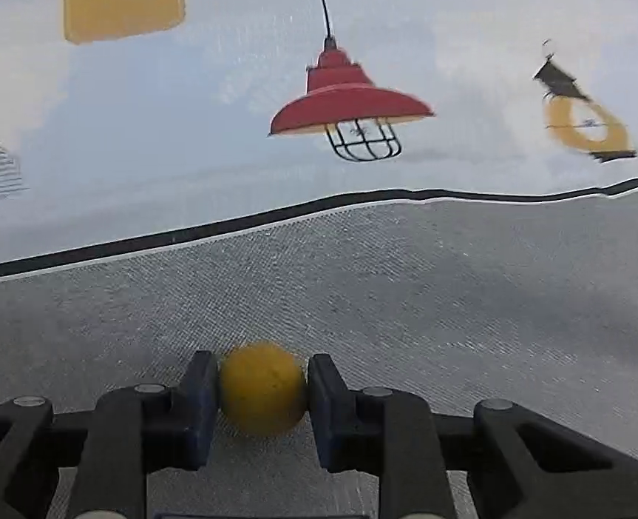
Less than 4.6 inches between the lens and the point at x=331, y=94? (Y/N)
N
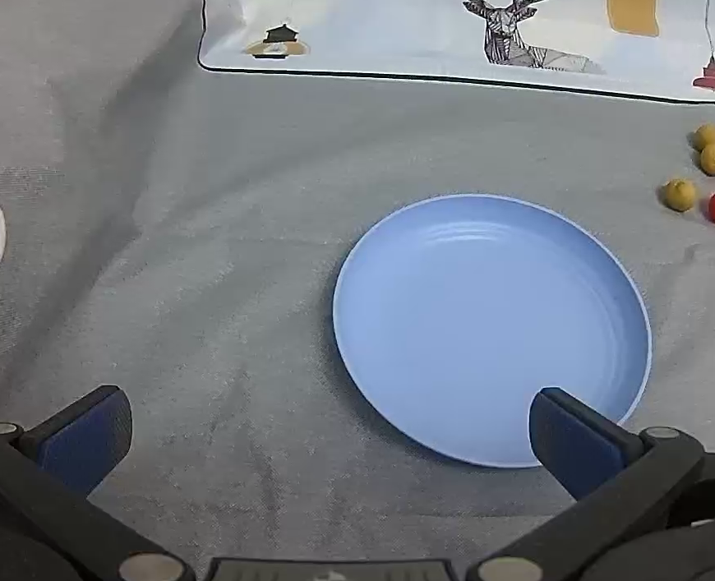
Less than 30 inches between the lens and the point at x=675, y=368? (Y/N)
Y
